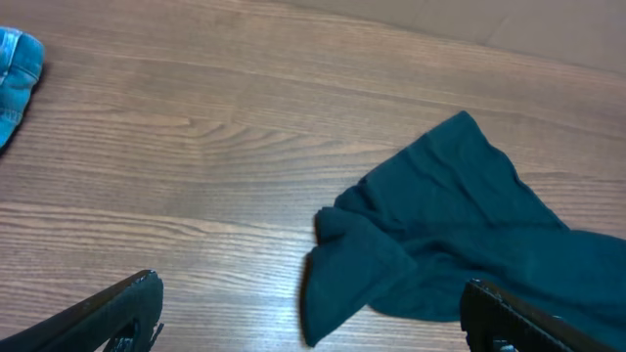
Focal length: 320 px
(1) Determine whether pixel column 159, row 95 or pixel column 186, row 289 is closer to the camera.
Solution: pixel column 186, row 289
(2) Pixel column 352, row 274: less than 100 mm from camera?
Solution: No.
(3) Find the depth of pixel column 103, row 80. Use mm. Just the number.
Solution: 375
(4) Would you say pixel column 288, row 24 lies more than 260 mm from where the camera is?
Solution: Yes.
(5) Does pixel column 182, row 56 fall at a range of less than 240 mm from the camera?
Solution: No.
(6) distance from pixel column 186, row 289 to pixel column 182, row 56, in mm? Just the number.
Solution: 297
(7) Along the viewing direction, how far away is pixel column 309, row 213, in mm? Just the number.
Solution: 352
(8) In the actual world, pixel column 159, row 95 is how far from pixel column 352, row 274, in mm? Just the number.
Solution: 304
